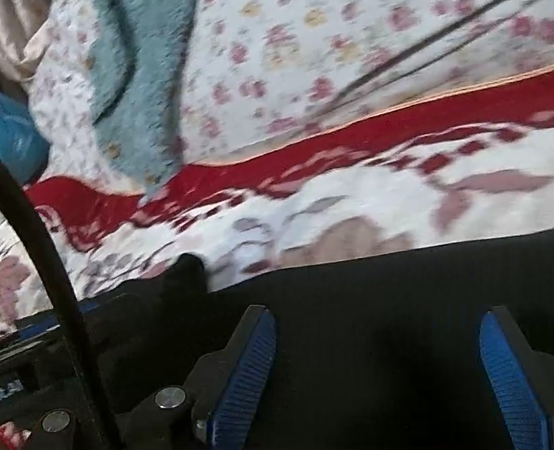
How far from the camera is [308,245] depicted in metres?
0.266

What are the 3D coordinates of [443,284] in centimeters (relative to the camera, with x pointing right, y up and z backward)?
(6.5, -2.4, -15.5)

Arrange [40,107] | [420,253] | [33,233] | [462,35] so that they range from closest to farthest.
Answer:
[33,233] → [420,253] → [462,35] → [40,107]

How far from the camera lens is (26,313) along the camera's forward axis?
0.618 m

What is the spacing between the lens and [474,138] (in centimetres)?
26.9

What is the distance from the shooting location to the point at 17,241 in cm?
69.3

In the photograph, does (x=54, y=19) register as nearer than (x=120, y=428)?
No

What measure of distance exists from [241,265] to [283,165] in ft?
0.525

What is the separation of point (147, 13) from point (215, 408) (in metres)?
0.643

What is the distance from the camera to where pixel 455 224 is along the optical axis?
0.688 feet

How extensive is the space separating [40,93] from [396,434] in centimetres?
110.0

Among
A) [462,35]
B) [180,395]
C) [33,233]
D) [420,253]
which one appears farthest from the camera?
[462,35]

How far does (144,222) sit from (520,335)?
0.498 metres

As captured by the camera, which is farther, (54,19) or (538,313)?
(54,19)

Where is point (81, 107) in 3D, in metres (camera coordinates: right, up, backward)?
(-0.425, 0.236, -0.787)

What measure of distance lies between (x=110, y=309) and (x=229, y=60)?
0.417 m

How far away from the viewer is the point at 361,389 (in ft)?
0.484

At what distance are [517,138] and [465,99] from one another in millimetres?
117

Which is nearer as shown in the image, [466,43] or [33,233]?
[33,233]

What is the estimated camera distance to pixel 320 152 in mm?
411

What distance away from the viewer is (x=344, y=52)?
0.409 metres

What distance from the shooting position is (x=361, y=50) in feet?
1.303

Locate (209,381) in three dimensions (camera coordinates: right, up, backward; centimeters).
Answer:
(-1.6, -3.4, -8.8)
